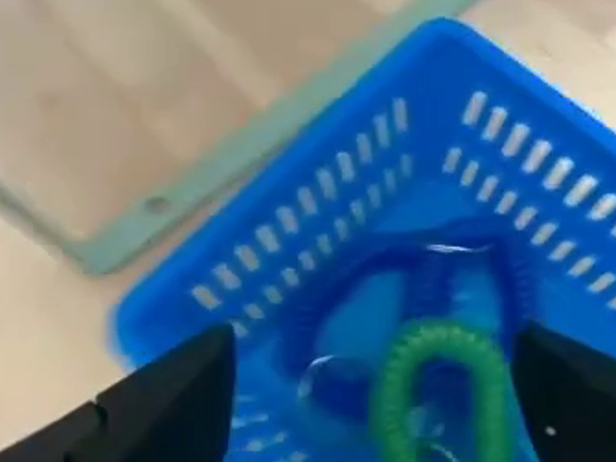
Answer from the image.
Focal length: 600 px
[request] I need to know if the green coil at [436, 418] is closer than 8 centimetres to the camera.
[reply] no
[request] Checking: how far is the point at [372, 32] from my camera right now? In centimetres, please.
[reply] about 22.2 centimetres
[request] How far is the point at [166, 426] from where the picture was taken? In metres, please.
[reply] about 0.070 metres
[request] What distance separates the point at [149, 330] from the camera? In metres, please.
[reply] about 0.134 metres
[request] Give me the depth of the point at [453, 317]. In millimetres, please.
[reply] about 178 millimetres
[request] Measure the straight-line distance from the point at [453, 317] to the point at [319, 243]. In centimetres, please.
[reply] about 4.7 centimetres
